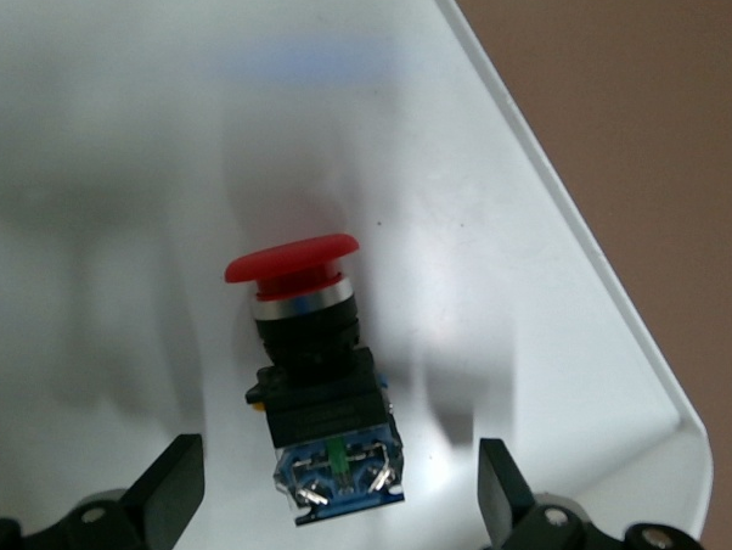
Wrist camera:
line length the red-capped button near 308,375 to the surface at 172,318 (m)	0.055
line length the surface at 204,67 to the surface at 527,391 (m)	0.156
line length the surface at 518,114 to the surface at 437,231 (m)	0.077
